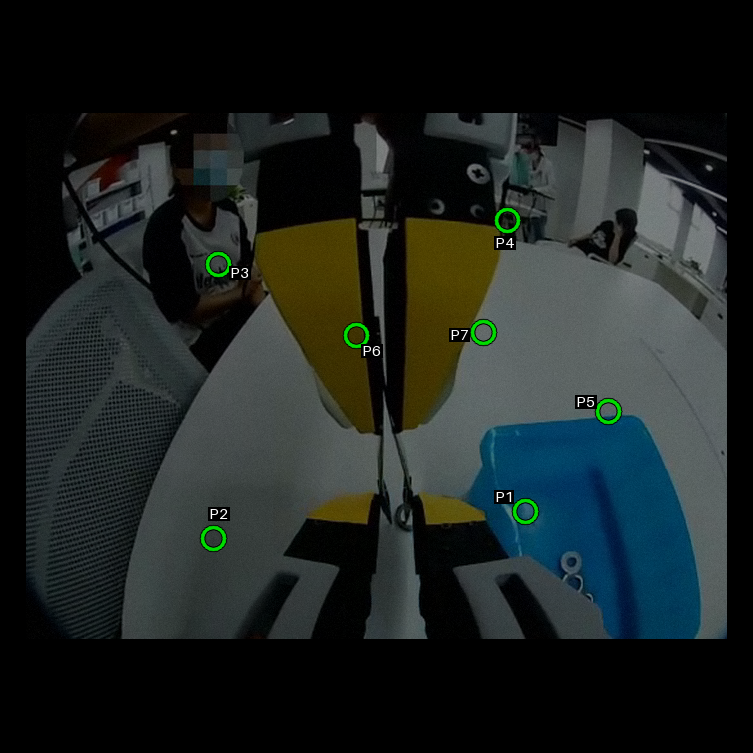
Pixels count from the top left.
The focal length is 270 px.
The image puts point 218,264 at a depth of 64.3 cm.
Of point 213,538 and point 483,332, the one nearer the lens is point 213,538.
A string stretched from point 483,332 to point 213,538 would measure 30.2 cm.
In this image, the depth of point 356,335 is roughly 5.4 cm.
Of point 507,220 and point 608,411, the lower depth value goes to point 608,411.
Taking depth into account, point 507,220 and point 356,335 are 244.0 cm apart.
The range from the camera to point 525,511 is 13.2 cm.
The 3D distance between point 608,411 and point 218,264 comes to 88.7 cm.
